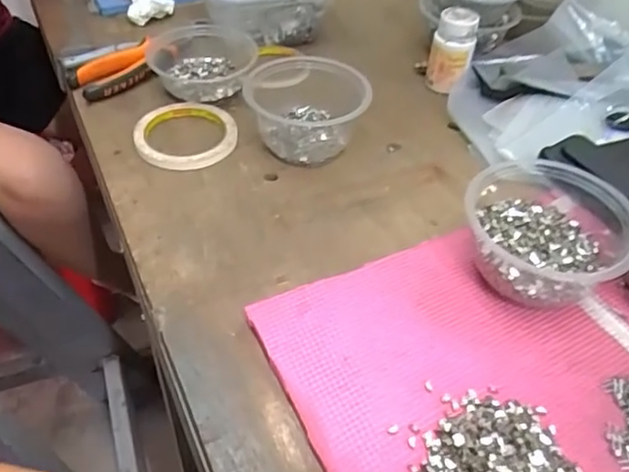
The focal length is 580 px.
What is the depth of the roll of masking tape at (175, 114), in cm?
56.5
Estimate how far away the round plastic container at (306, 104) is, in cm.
56.4
